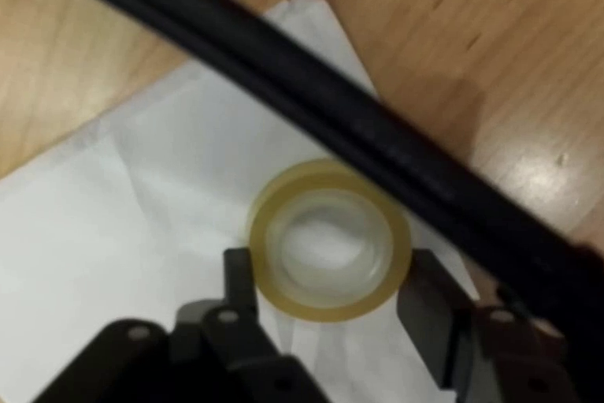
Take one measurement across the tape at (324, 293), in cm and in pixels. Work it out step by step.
Real size ≈ 4.8 cm
Edges: (257, 198), (392, 295)
Size in the image = sqrt((392 - 257)^2 + (295 - 198)^2) = 166 px
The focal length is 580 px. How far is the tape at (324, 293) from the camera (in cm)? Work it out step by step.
Depth = focal length * real size / size in the image = 580 * 4.8 / 166 = 16.8 cm
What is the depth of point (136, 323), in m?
0.118
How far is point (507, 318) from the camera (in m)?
0.125
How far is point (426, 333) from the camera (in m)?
0.150
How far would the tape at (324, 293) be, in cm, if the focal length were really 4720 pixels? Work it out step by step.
Depth = focal length * real size / size in the image = 4720 * 4.8 / 166 = 136.5 cm
